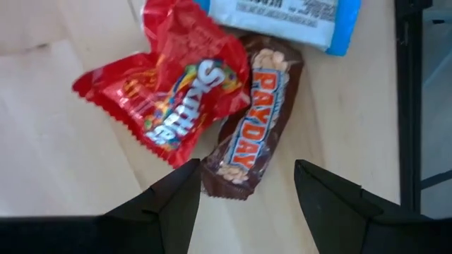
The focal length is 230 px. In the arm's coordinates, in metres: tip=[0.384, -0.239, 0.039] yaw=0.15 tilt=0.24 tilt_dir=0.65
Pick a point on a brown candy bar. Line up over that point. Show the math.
Brown candy bar: pixel (234, 165)
Spot straight below the gripper: (239, 156)
Offset right in the picture ≈ -0.002 m
Offset up in the picture ≈ -0.006 m
Picture right, in the arm's axes = (cos(yaw), sin(yaw)) = (cos(0.15), sin(0.15)) = (0.989, 0.149)
Picture up, in the arm's axes = (-sin(yaw), cos(yaw)) = (-0.149, 0.989)
Move = offset right × picture right + offset up × picture up = -0.002 × (0.989, 0.149) + (-0.006) × (-0.149, 0.989) = (-0.001, -0.006) m
Goal = tip + move = (0.384, -0.239) + (-0.001, -0.006) = (0.383, -0.245) m
Length of the move = √((-0.001)² + (-0.006)²) = 0.006 m
Lined up to begin with (within 0.02 m)? 0.006 < 0.02, so yes
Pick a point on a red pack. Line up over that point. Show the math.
Red pack: pixel (167, 90)
Spot straight below the gripper: (239, 156)
Offset right in the picture ≈ -0.036 m
Offset up in the picture ≈ 0.037 m
Picture right, in the arm's axes = (cos(yaw), sin(yaw)) = (cos(0.15), sin(0.15)) = (0.989, 0.149)
Picture up, in the arm's axes = (-sin(yaw), cos(yaw)) = (-0.149, 0.989)
Move = offset right × picture right + offset up × picture up = -0.036 × (0.989, 0.149) + 0.037 × (-0.149, 0.989) = (-0.041, 0.031) m
Goal = tip + move = (0.384, -0.239) + (-0.041, 0.031) = (0.343, -0.208) m
Length of the move = √((-0.041)² + 0.031²) = 0.051 m
Lined up to begin with (within 0.02 m)? 0.051 ≥ 0.02, so no
